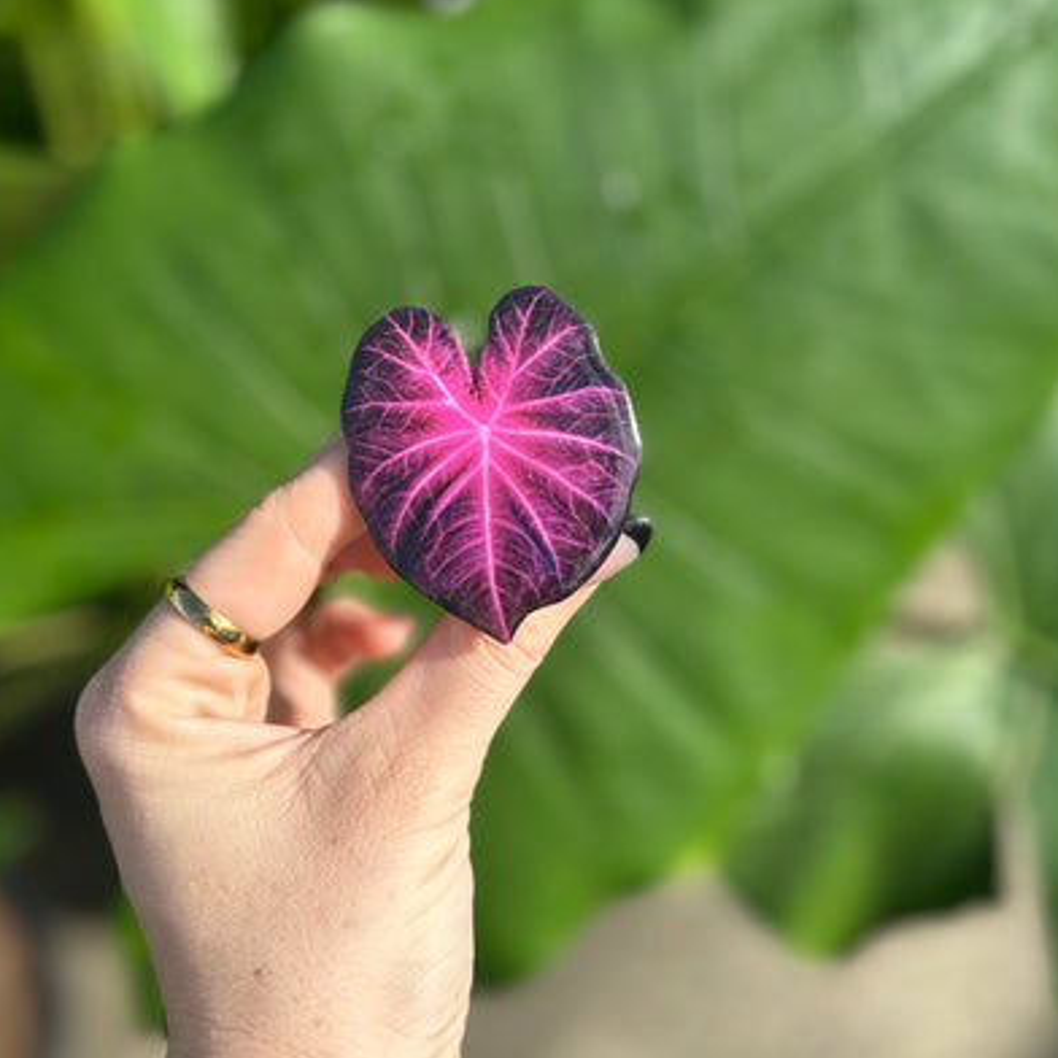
Find the distance between the heart-shaped leaf ornament located at (x=489, y=454) and the camera. Answer in centimeters. Answer: The depth is 36 centimeters.
Please report the distance between the lens and the spot at pixel (x=740, y=106). Answer in centimeters. Answer: Its depth is about 52 centimeters.
How far into the scene is the spot at pixel (x=349, y=155), counting from the camera in centimeters? Answer: Roughly 53 centimeters.
What depth would a depth sensor at the camera report for the spot at pixel (x=192, y=972) in centimeters? Answer: The camera is 37 centimeters from the spot at pixel (x=192, y=972).
From this vantage point, how far off is the spot at pixel (x=578, y=406) in centimeters? Answer: About 36 centimeters from the camera.
The heart-shaped leaf ornament located at (x=489, y=454) from the spot at pixel (x=740, y=106), distance in centimeters? Answer: It comes to 18 centimeters.
